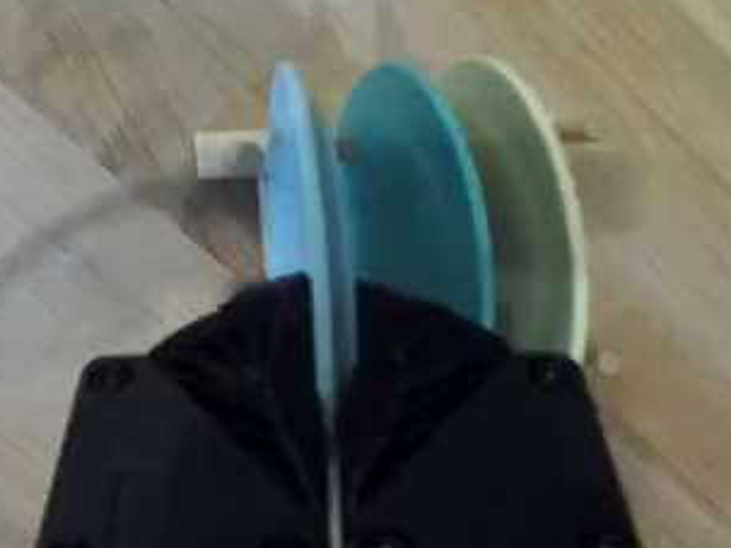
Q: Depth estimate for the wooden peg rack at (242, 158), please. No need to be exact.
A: Approximately 287 millimetres.
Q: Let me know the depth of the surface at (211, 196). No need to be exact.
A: Approximately 304 millimetres.
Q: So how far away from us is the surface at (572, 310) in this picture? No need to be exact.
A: Approximately 207 millimetres.
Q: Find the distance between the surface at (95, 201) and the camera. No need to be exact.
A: Approximately 296 millimetres.
